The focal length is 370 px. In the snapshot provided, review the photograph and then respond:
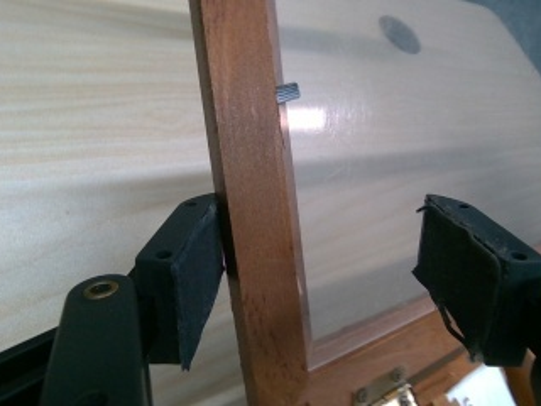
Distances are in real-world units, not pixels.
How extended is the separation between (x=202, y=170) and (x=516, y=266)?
0.151 meters

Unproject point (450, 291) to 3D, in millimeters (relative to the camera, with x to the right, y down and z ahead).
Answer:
(44, 22, 86)

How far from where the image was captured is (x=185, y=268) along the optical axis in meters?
0.071

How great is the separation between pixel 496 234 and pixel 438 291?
2.3cm

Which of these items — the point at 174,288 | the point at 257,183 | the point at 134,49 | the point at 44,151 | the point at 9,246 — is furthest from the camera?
the point at 134,49

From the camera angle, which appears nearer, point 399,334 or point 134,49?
point 399,334

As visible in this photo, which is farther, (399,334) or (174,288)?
(399,334)

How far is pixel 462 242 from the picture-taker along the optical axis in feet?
0.268

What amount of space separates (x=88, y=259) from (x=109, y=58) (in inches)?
4.39

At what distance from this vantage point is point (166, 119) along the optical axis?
0.196 m

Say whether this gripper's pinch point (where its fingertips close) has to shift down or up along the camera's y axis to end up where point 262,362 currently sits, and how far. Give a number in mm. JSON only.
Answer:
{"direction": "down", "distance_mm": 32}

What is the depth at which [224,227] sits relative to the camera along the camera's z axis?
0.090 metres

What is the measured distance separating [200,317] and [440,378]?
8.9 cm

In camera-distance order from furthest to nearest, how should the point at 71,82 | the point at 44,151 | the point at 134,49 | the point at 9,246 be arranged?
the point at 134,49 > the point at 71,82 > the point at 44,151 > the point at 9,246

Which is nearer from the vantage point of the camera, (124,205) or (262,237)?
(262,237)

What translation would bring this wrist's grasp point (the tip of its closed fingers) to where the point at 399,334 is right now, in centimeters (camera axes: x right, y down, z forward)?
(2.7, 3.6, 0.7)

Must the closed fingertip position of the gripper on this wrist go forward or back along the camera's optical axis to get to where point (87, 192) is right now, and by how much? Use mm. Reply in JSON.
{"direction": "forward", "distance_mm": 50}

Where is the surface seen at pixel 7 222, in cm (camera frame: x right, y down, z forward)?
(-10.1, 0.7, 14.6)

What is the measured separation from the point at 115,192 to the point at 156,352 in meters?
0.112

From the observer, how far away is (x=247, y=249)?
89 mm

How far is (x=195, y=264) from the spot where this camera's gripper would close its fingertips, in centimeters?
4.9

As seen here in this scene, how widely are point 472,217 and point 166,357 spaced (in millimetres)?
75

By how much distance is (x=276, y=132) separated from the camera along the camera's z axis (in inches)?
3.63

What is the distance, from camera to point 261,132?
0.297 feet

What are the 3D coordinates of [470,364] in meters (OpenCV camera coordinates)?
(0.074, 0.059, 0.129)

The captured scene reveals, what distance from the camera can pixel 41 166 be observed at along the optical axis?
161 mm

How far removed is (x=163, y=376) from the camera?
0.142 m
